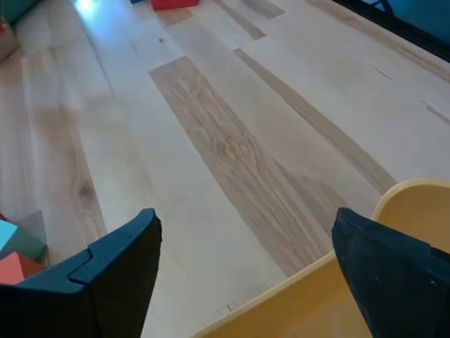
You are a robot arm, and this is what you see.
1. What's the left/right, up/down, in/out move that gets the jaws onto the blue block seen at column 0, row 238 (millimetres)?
left by 150 millimeters; down by 51 millimeters; forward by 69 millimeters
